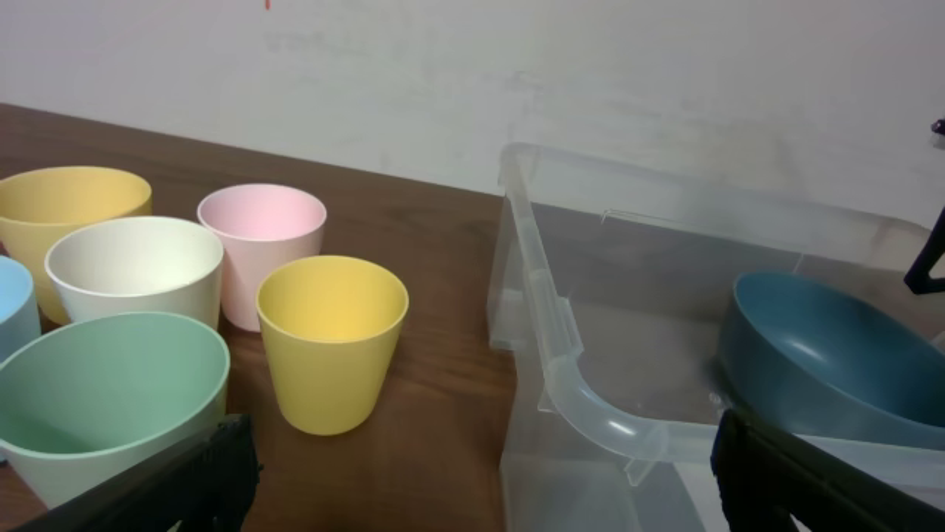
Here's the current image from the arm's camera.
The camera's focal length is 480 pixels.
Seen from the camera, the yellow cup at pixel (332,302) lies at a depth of 29.3 cm.
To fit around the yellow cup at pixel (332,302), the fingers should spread 7.0 cm.
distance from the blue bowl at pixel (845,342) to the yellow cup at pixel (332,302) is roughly 41.4 cm
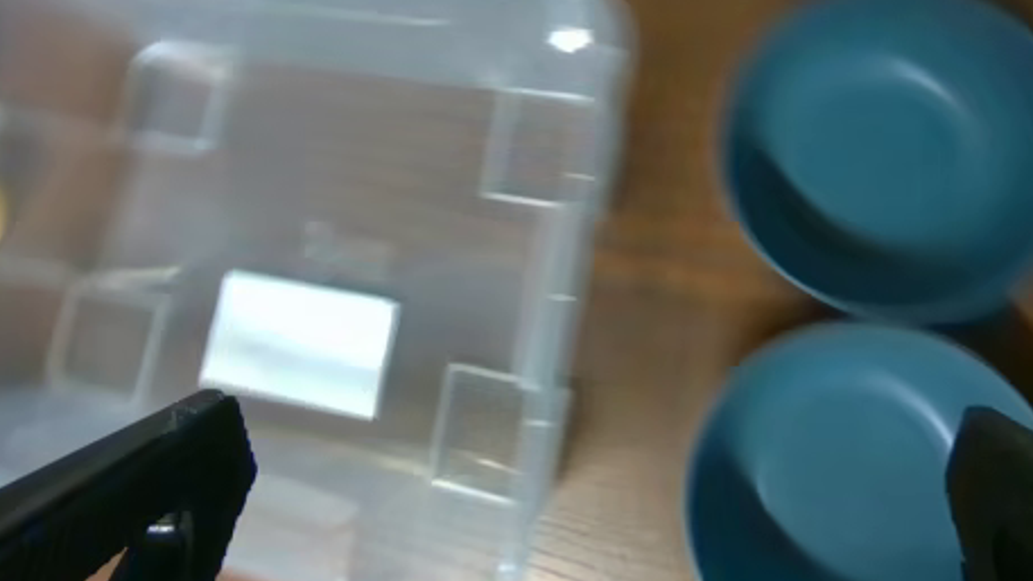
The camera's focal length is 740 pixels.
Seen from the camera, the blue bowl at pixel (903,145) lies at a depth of 40.6 cm.
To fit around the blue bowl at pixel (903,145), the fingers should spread 17.1 cm.
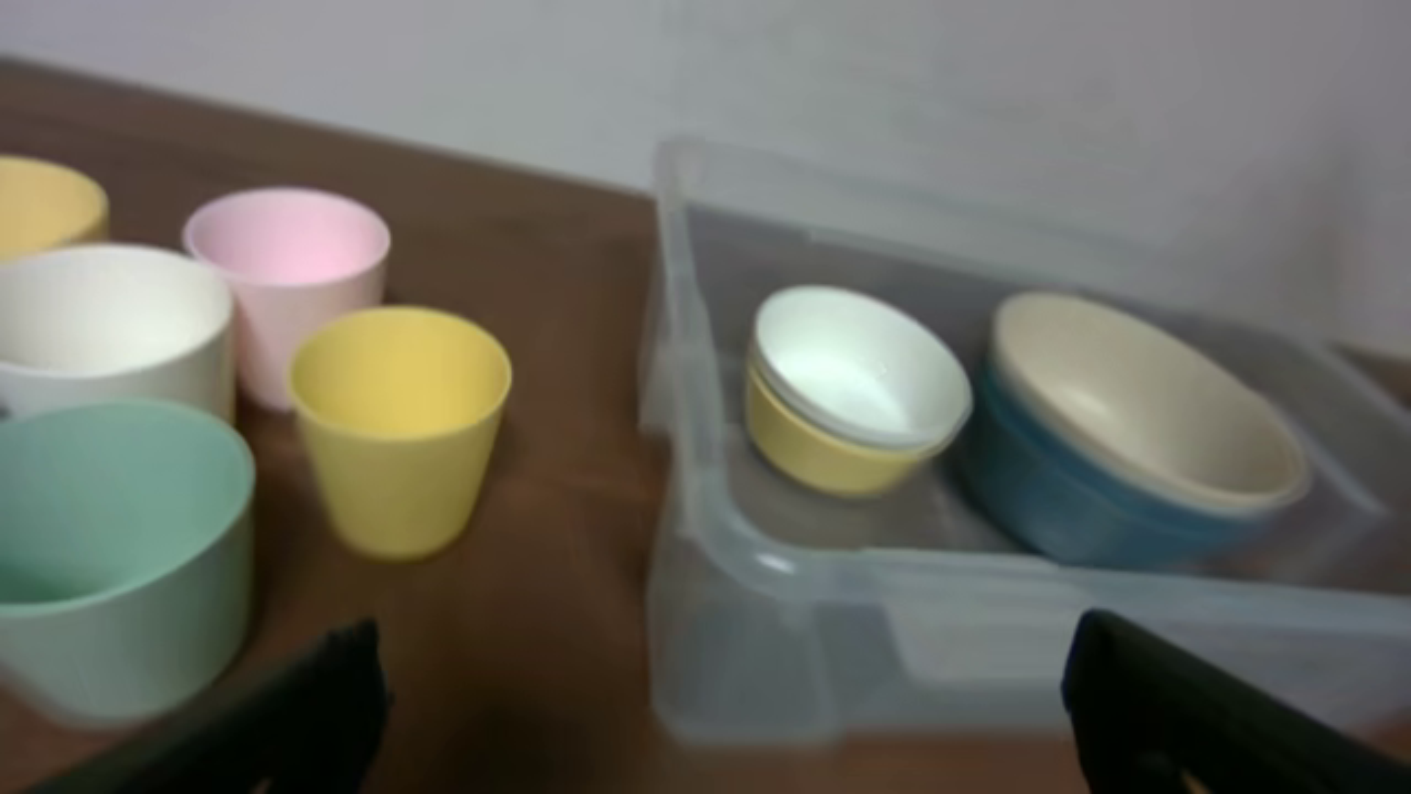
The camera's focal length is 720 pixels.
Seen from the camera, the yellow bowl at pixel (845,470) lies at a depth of 36.6 cm.
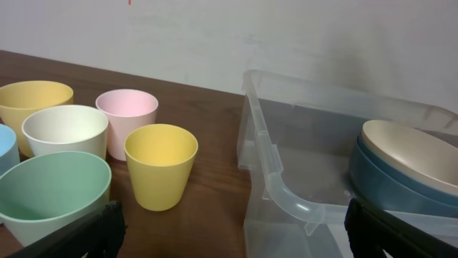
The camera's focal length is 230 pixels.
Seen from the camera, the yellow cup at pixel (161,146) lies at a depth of 29.2 cm.
